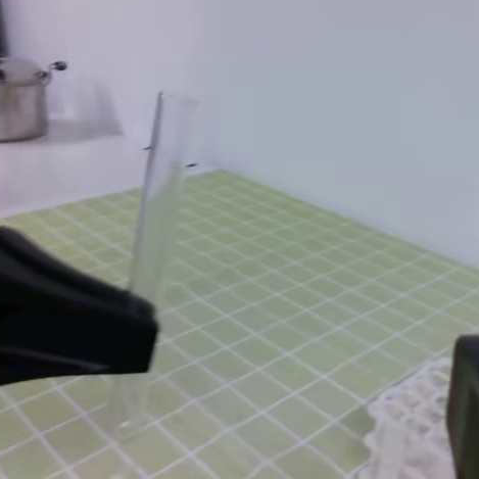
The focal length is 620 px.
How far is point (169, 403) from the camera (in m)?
0.536
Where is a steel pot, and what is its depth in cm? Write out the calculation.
Position in the image: (5, 88)
Edges: (6, 58), (6, 141)
Size in pixels = 141 − 58 = 83 px
Physical size ≈ 18.3 cm
Depth = focal length × physical size / size in pixels = 620 × 18.3 / 83 = 136.7 cm
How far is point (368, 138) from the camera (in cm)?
90.5
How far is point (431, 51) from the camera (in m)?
0.794
